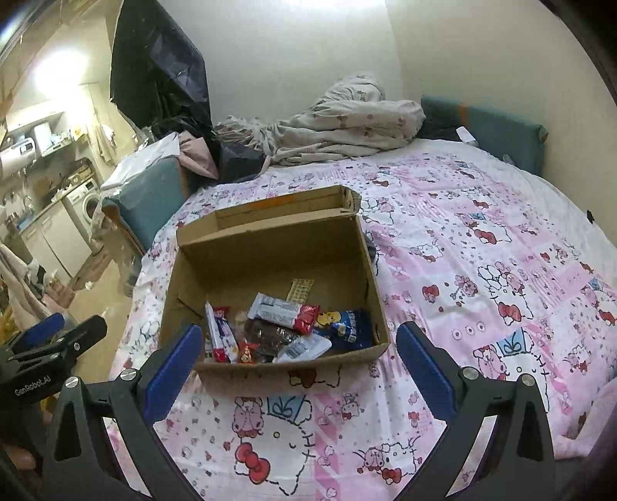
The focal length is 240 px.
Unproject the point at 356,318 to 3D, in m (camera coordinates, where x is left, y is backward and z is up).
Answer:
(-0.078, -0.307, -0.084)

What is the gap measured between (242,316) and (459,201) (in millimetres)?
585

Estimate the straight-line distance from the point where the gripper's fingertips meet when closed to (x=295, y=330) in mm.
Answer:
185

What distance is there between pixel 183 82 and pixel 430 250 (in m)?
1.28

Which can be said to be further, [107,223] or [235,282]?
[107,223]

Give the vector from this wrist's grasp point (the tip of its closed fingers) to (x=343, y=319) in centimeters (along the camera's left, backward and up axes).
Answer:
(-5.7, -17.4, -4.6)

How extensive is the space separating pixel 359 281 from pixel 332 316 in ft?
0.27

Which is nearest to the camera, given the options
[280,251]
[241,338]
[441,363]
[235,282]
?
[441,363]

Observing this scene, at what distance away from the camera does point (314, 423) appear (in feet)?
0.78

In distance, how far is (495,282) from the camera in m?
0.30

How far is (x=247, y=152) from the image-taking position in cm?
100.9

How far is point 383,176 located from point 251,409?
0.70 meters

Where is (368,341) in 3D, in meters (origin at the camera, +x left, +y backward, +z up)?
(-0.090, -0.287, -0.110)

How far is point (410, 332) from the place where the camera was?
9.6 centimetres

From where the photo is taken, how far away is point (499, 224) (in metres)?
0.41

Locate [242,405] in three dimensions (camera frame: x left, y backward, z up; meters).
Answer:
(0.076, -0.271, -0.202)

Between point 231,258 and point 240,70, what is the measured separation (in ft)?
5.17

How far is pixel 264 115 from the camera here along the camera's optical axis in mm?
1450

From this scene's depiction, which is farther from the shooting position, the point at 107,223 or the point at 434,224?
the point at 107,223

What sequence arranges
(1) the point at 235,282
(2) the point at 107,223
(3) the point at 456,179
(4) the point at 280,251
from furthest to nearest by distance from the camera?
1. (2) the point at 107,223
2. (3) the point at 456,179
3. (1) the point at 235,282
4. (4) the point at 280,251

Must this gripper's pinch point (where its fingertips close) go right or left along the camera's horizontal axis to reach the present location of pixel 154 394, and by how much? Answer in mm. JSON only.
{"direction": "left", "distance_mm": 52}

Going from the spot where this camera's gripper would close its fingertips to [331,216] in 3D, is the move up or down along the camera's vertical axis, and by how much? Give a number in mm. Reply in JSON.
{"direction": "up", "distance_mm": 92}

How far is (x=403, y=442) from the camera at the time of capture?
18.5 centimetres

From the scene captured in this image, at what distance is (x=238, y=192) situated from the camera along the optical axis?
2.809ft

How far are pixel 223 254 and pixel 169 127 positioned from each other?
3.237 ft

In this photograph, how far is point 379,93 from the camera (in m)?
1.01

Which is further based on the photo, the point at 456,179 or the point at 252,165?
the point at 252,165
